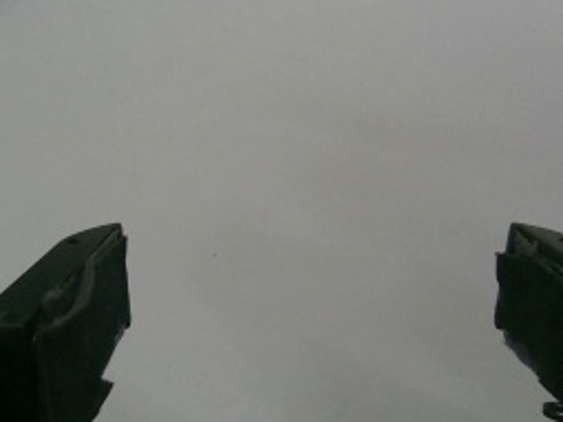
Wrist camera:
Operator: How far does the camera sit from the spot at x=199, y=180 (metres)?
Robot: 0.230 metres
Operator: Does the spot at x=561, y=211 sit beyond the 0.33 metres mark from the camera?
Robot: No
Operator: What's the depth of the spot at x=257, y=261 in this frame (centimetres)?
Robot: 19.9 centimetres
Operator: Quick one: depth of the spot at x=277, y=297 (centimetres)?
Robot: 18.9 centimetres
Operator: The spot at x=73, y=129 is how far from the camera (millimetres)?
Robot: 270 millimetres
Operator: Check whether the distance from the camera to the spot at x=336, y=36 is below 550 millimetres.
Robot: Yes
